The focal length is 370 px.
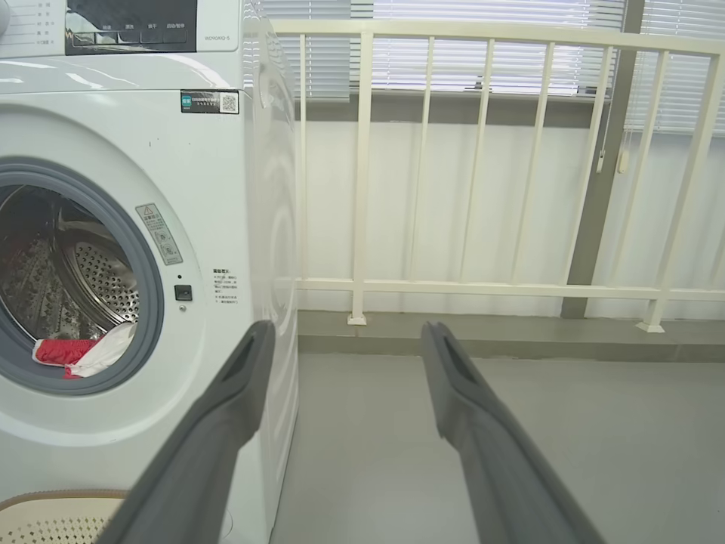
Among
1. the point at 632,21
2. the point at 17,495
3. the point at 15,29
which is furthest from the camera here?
the point at 632,21

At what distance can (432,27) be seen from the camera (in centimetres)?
125.3

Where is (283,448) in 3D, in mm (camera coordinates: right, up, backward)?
(-168, -368, -738)

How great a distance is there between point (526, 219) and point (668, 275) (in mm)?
637

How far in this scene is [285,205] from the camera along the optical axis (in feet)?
2.320

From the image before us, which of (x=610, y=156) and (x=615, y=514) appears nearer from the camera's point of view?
(x=615, y=514)

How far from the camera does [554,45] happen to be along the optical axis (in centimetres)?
132.4

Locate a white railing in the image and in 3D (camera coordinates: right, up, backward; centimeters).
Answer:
(532, 287), at (67.1, -6.3, -153.1)

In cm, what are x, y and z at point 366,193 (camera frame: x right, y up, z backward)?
(0.6, 28.8, -138.9)

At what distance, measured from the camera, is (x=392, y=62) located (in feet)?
4.449

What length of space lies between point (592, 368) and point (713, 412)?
13.64 inches

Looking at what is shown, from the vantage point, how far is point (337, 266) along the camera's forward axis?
1557 mm

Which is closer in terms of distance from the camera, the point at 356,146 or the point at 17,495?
the point at 17,495

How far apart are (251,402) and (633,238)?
185.7 centimetres

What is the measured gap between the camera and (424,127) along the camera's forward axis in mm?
1373

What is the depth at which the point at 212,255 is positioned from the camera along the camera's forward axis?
462mm

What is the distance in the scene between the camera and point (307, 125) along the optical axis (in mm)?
1449

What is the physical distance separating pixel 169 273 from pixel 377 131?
1171mm
